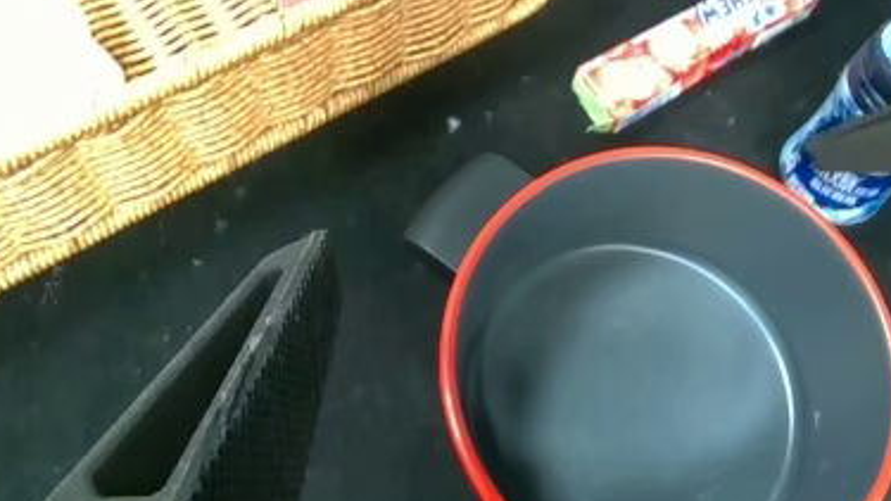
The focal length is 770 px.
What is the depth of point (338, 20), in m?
0.273
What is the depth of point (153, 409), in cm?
7.7
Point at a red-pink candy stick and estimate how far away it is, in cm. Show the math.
Position in the image: (694, 43)
Edge pixels: (677, 15), (711, 75)
Span in the image = √((711 − 677)² + (75 − 15)²) = 69 px
True span ≈ 3.1 cm
Depth = focal length × true span ÷ span in the image = 770 × 3.1 ÷ 69 = 34.6 cm
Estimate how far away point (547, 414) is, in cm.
28.8
